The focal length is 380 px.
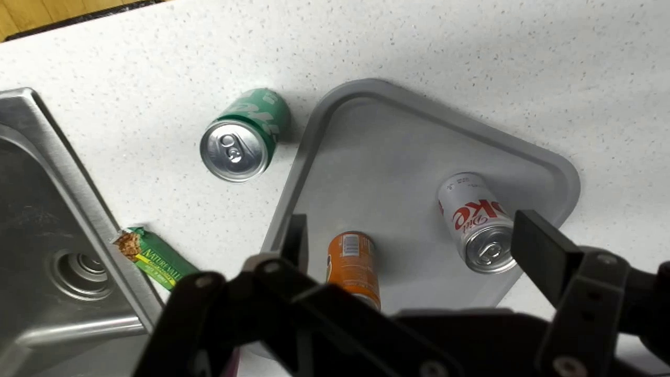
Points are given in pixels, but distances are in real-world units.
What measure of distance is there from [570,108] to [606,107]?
0.035m

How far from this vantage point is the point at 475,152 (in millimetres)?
411

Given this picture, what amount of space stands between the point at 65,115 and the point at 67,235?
0.271 m

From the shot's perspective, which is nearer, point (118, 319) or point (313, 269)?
point (313, 269)

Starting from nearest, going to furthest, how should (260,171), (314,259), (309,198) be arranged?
(260,171)
(309,198)
(314,259)

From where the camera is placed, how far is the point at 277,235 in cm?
46.2

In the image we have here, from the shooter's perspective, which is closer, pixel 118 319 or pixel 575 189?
pixel 575 189

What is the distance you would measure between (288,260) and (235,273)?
39.7 cm

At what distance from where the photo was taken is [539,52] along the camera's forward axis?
364 mm

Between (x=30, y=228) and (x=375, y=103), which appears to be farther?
(x=30, y=228)

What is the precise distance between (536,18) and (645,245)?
314 mm

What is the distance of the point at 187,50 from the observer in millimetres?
369

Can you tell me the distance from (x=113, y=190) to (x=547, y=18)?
48.5cm

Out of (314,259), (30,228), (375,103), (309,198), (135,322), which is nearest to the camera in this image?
(375,103)

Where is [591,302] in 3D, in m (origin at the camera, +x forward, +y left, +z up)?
(0.091, -0.060, -0.027)

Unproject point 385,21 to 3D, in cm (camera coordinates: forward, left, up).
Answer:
(35.5, -4.4, 15.5)

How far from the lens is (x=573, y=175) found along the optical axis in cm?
41.1

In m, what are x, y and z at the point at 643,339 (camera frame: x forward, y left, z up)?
(0.116, -0.092, -0.045)

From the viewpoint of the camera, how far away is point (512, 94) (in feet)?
1.259

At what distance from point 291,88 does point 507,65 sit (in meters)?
0.211

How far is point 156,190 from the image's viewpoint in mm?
441

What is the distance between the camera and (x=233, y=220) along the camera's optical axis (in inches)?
17.97

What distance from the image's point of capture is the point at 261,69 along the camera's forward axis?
376mm
